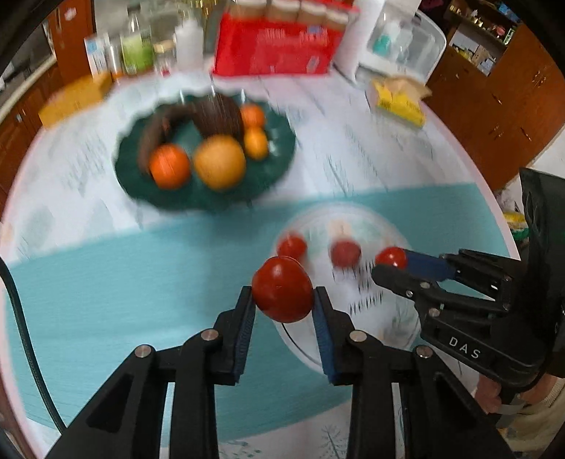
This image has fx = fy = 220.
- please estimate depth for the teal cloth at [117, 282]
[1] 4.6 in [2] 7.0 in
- [2] 7.0 in
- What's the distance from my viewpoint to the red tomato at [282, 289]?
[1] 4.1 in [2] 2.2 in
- [1] 4.1 in
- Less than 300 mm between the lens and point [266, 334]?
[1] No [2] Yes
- [2] Yes
